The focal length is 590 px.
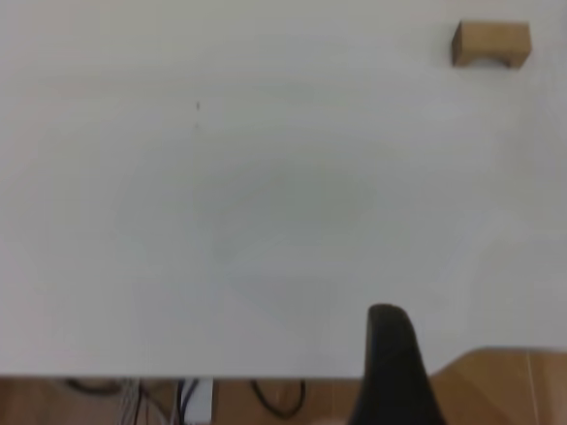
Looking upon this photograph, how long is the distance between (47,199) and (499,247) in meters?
0.378

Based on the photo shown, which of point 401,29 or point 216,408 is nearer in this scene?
point 401,29

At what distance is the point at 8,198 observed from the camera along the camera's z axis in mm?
509

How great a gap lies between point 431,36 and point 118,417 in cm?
99.8

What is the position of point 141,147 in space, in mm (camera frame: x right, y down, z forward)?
(-125, -57, 524)

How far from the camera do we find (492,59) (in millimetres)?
548

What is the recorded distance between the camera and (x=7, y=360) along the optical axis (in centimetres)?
46.1

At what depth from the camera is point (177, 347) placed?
46.1cm

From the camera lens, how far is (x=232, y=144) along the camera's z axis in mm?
523

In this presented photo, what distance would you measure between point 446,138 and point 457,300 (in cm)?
14.4

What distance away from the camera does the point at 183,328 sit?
46.6cm

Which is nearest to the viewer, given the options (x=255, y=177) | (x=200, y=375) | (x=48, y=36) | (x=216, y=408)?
(x=200, y=375)

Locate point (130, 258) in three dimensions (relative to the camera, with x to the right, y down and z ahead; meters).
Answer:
(-0.125, 0.038, 0.488)

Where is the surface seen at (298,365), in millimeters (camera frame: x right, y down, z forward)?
(11, 117, 454)

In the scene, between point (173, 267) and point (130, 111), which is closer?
point (173, 267)

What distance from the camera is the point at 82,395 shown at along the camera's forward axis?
1240 mm

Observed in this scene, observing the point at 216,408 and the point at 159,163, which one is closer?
the point at 159,163

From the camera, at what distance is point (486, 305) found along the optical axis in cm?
46.8

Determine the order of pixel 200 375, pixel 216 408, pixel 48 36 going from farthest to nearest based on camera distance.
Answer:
pixel 216 408
pixel 48 36
pixel 200 375

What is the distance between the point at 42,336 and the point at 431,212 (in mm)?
327

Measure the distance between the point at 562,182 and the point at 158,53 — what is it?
378mm

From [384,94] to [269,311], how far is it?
8.78 inches

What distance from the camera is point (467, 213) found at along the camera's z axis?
0.496 m
